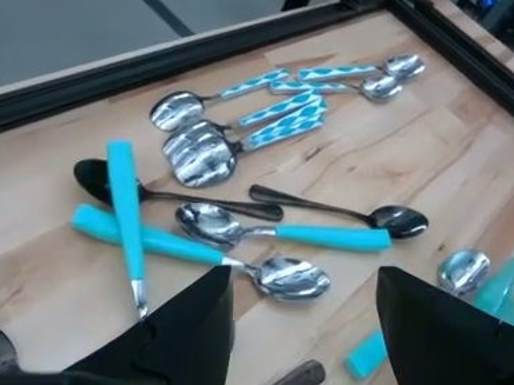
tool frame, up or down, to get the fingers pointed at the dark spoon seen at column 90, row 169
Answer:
down
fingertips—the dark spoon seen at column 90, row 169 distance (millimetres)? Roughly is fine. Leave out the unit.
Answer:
261
